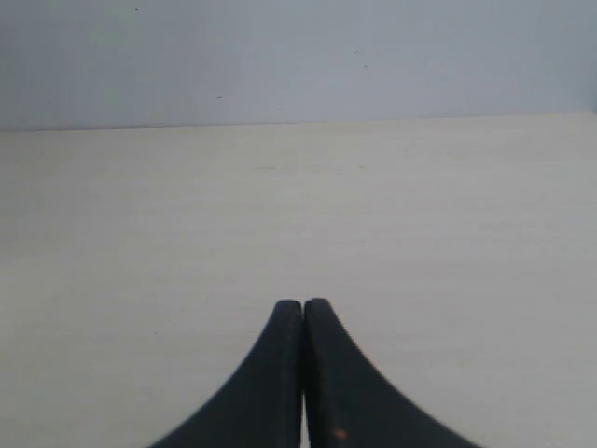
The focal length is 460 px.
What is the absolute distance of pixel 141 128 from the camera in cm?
67.5

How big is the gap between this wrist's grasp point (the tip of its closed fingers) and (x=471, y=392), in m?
0.231

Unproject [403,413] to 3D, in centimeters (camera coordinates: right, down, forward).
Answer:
(1.6, 3.1, 6.9)

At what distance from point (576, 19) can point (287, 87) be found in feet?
1.203

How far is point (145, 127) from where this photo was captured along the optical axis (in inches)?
26.97

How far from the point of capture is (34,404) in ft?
1.006

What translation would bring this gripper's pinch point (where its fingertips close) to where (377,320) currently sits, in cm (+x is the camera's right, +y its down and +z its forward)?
(6.0, 5.4, 23.6)

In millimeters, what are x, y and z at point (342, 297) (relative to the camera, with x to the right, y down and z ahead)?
(38, 74, 378)

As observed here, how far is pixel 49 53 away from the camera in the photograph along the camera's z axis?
63.5cm

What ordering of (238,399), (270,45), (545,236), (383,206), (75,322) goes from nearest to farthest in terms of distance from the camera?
(238,399) → (75,322) → (545,236) → (383,206) → (270,45)

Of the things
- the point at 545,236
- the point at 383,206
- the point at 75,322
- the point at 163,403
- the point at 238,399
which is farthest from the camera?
the point at 383,206

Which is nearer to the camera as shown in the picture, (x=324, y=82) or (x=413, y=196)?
(x=413, y=196)

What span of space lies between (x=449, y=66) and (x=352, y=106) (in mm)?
136

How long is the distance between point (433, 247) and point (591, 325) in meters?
0.134

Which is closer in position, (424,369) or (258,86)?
(424,369)

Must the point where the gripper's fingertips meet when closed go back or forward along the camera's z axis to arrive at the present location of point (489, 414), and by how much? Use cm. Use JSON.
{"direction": "forward", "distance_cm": 16.9}

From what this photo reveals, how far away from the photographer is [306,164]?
1.862 ft

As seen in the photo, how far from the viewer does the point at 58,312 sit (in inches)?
14.70

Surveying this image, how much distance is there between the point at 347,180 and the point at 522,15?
0.300 meters

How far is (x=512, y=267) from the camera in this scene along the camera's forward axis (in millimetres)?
400

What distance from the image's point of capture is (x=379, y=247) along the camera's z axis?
16.92 inches

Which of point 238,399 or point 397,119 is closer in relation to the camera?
point 238,399

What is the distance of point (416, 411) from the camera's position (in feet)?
0.230

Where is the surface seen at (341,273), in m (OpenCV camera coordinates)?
(0.039, 0.058, 0.401)

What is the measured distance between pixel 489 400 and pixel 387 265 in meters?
0.139

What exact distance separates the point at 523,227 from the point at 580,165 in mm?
161

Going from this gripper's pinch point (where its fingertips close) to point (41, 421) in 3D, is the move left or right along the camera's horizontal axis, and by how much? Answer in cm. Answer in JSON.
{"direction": "left", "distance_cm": 16.5}
